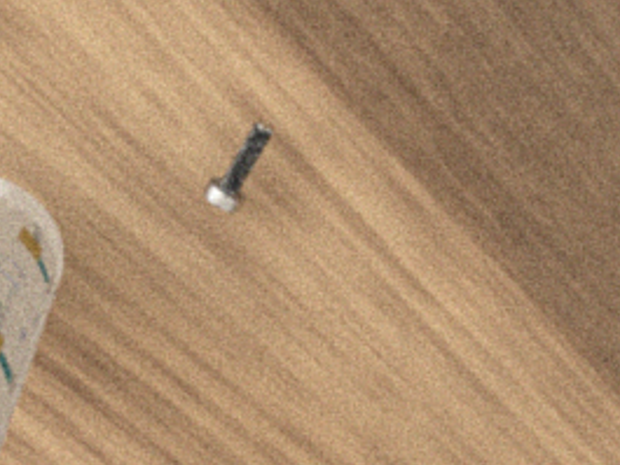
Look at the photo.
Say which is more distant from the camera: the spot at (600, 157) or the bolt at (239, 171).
The spot at (600, 157)
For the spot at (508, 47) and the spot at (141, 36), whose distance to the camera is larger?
The spot at (508, 47)
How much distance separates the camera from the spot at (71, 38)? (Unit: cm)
~32.8 centimeters
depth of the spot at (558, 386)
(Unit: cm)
~40.0 centimeters
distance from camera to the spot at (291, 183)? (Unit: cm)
~35.5 centimeters
